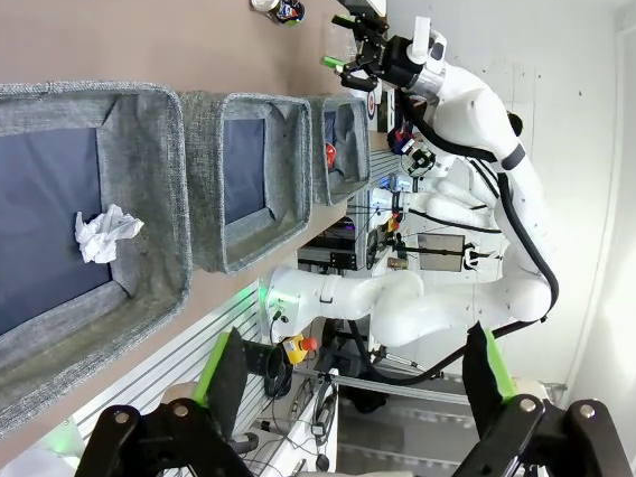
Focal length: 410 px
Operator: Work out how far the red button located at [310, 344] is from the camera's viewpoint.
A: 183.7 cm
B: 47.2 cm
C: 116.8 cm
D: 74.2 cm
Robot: C: 116.8 cm
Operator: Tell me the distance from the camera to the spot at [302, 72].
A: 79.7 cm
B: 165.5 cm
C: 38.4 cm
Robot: A: 79.7 cm
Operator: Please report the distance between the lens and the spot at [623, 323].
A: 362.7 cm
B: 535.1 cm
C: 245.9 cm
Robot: C: 245.9 cm
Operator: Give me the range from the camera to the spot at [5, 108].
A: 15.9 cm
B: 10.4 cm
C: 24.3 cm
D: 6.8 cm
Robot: C: 24.3 cm
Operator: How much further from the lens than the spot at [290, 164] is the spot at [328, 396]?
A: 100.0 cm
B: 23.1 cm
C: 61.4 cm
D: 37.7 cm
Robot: C: 61.4 cm
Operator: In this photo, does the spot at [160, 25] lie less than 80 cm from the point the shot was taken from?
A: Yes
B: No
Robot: A: Yes
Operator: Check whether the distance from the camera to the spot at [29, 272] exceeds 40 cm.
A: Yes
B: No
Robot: B: No
